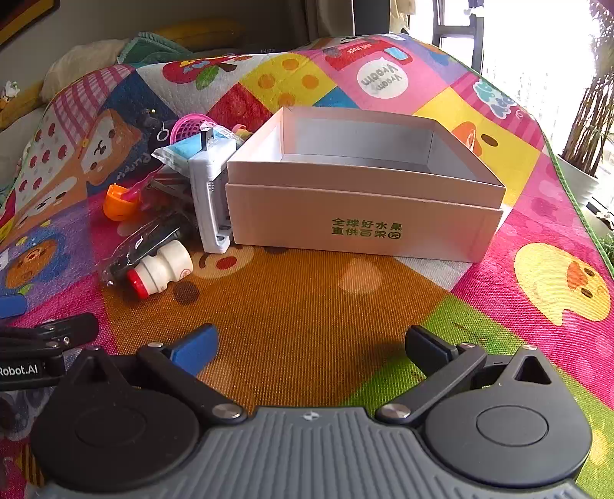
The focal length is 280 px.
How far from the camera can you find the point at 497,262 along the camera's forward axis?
0.689 ft

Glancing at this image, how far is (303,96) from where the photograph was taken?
1.122 feet

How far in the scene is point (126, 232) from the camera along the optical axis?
0.237m

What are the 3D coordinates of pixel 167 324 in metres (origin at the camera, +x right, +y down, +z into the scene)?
(-0.089, 0.040, 0.160)

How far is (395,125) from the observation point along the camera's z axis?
0.317 meters

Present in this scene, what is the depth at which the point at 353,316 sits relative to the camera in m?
0.170

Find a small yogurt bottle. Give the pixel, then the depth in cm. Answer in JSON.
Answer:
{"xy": [161, 268], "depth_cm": 16.7}

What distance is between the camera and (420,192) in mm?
173

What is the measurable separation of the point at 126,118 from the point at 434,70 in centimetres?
52.2

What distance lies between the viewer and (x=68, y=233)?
0.240m

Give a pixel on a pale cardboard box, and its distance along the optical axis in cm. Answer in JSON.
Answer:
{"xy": [365, 214], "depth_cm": 18.5}

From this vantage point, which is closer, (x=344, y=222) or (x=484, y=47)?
(x=344, y=222)

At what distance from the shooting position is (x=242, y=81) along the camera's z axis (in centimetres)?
32.8

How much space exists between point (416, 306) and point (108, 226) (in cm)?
29.9

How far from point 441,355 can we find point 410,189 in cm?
11.2

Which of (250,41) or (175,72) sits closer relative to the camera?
(175,72)

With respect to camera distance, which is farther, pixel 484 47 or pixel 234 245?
pixel 484 47

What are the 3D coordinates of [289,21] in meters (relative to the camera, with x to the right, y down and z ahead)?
(-0.068, -0.767, 0.685)

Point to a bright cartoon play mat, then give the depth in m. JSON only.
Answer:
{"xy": [307, 307], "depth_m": 0.174}

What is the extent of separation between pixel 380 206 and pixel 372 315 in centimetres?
7.0
